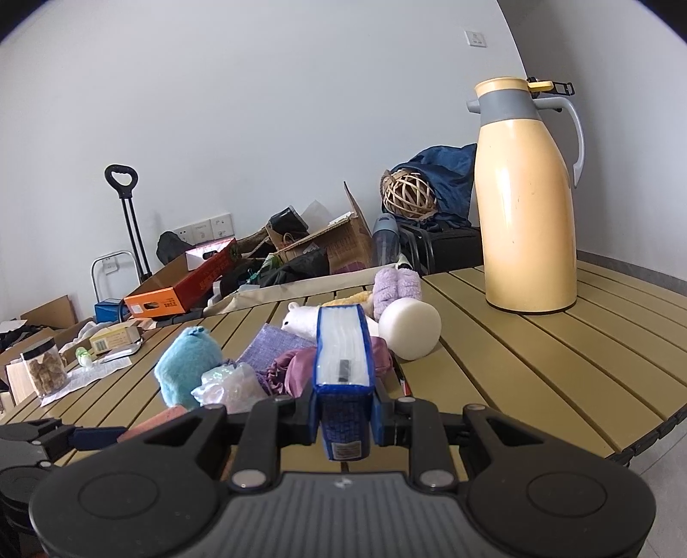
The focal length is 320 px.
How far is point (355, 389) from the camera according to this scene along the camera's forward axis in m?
0.12

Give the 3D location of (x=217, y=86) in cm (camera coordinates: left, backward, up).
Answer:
(52.4, -99.4, 91.4)

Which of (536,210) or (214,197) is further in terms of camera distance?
(214,197)

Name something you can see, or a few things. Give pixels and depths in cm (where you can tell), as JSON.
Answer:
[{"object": "white foam roll", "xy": [410, 328], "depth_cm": 31.4}, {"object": "jar", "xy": [43, 373]}, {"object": "tall yellow thermos", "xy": [525, 201], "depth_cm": 32.6}, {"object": "blue tissue pack", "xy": [344, 373], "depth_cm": 12.0}]

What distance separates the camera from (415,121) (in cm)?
107.8

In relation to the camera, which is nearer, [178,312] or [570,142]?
[178,312]

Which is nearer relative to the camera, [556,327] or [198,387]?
[198,387]

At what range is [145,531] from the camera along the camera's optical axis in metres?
0.04

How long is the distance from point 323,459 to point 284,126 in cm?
120.1

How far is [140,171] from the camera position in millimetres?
1068

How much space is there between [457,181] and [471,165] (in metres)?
0.09

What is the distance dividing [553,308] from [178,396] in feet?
1.43

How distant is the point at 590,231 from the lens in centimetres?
198.1

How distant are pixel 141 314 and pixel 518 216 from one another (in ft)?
2.92

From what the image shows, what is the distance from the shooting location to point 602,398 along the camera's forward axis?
0.18 m

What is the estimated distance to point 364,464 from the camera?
0.19 meters

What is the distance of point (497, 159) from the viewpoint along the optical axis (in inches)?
13.27

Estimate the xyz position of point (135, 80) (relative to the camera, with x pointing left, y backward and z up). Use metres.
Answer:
(0.963, -0.928, 1.052)
